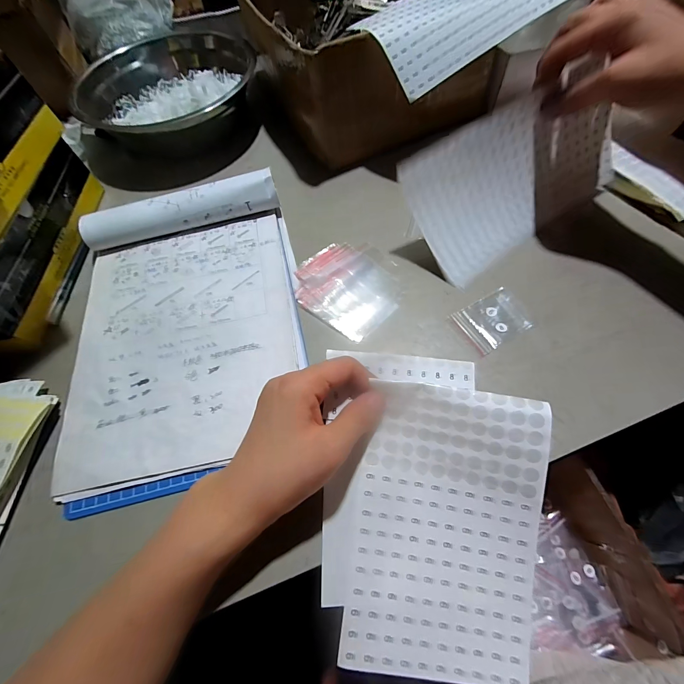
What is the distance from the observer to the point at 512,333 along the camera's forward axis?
0.986 feet

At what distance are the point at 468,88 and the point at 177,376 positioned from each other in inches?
19.09

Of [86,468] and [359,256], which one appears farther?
[359,256]

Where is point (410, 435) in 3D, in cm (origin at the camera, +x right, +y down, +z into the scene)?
(5.2, 7.1, 24.7)

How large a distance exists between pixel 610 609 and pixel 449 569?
0.687ft

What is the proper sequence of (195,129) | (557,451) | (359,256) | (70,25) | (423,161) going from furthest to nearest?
(70,25) → (195,129) → (359,256) → (423,161) → (557,451)

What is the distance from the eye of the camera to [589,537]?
0.321 meters

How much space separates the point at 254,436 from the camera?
21.5cm

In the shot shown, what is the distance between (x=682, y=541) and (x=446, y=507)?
1.947ft

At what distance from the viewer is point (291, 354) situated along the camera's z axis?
0.301m

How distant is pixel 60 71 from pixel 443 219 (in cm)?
60.6

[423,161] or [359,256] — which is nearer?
[423,161]

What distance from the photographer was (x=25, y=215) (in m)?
0.320

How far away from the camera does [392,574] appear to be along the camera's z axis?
0.228m

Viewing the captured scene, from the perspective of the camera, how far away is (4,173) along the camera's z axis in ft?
0.989

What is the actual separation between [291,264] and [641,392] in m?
0.338

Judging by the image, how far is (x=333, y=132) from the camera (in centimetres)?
38.4

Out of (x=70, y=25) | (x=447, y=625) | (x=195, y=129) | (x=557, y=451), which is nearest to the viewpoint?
(x=447, y=625)

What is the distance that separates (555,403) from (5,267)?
0.504 metres

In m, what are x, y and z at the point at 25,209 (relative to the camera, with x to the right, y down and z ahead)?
(-0.312, -0.130, 0.321)

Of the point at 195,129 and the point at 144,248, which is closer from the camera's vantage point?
the point at 144,248

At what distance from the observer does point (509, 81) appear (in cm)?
41.0

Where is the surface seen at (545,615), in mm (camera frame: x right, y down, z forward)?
(188, 252, 301)
